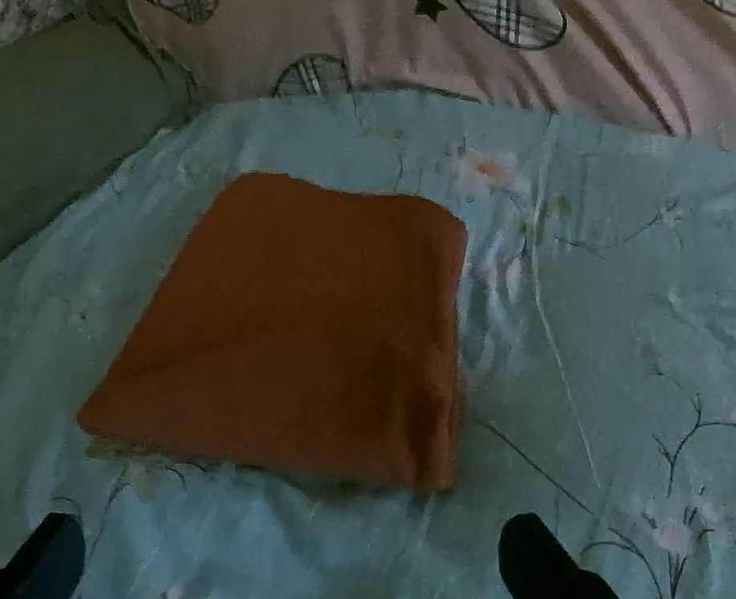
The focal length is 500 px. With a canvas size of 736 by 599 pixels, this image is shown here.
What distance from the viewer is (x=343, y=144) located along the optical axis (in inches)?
23.42

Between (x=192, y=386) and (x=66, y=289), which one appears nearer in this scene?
(x=192, y=386)

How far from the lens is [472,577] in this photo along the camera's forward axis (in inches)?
8.13

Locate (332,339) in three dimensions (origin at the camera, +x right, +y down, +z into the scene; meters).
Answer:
(-0.023, 0.025, 0.311)

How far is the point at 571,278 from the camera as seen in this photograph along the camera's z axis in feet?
1.332

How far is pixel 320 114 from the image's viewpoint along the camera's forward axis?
65.8cm

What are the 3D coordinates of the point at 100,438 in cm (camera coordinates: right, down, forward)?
(-18.1, 9.2, 29.0)

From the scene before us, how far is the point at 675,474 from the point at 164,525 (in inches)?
11.77

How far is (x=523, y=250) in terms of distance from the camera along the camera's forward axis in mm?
450

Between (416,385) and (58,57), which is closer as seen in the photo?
(416,385)

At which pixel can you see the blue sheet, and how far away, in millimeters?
(698, 343), 315 millimeters

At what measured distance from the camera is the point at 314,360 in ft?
0.979

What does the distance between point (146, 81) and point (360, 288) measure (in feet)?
1.959

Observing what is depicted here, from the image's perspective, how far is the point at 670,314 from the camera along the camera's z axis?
0.346m

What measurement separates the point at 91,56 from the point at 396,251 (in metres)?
0.625

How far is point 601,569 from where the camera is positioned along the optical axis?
0.197 m

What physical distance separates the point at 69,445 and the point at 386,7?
629mm

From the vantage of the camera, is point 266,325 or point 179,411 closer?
point 179,411
